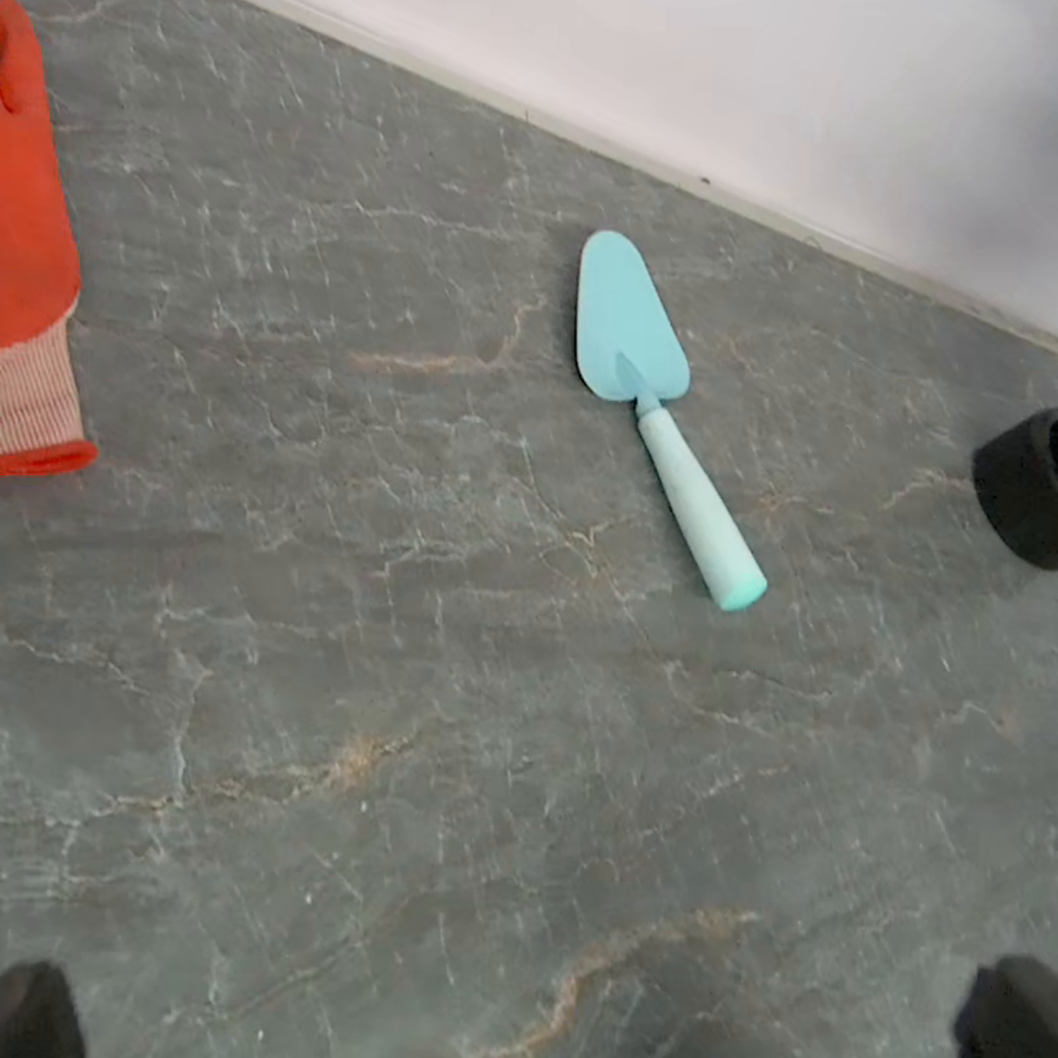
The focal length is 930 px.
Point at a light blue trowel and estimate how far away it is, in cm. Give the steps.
Location: (623, 331)
Edge pixels: (583, 251), (739, 610)
Apparent span = sqrt((739 - 583)**2 + (610 - 251)**2) = 391 px
Actual span ~ 19.3 cm
Depth = focal length * actual span / apparent span = 930 * 19.3 / 391 = 45.9 cm
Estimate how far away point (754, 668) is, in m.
0.452
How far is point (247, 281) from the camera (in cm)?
41.1
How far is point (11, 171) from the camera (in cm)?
36.8
